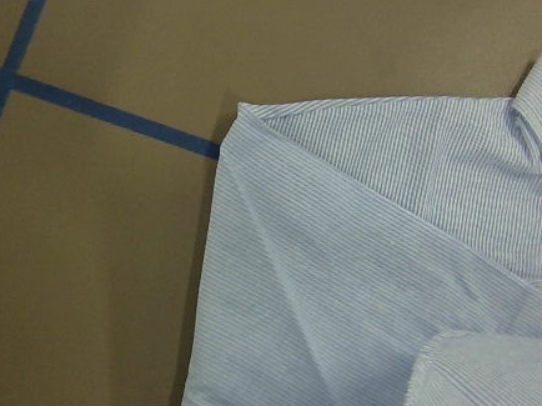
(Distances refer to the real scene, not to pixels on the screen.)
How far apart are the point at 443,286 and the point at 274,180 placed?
0.127m

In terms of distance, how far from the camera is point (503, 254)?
1.270 ft

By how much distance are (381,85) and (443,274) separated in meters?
0.127

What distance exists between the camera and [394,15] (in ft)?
1.278

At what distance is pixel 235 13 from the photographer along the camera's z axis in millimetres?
371

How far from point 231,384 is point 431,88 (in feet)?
0.748

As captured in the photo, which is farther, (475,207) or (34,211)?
(475,207)

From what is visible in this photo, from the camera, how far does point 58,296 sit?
0.336 metres

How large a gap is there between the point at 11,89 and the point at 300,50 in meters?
0.181

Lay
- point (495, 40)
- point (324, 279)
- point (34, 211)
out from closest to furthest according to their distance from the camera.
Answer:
point (34, 211) < point (324, 279) < point (495, 40)

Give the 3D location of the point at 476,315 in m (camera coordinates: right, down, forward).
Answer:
(0.129, 0.071, 0.376)

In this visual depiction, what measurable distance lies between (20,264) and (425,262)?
24.9 centimetres

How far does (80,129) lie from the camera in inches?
13.68

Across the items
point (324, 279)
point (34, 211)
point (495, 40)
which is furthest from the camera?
point (495, 40)

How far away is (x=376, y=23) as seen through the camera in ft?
1.269

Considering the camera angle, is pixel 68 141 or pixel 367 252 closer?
pixel 68 141

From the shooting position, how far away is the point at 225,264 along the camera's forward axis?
1.160ft

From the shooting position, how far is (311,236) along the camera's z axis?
1.198 feet

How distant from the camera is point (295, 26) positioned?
37.7cm

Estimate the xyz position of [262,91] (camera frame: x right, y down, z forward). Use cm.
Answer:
(-0.5, -7.0, 37.0)

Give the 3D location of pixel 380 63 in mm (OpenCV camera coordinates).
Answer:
(70, -91, 385)

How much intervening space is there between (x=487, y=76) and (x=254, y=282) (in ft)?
0.678

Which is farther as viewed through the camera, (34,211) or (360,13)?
(360,13)
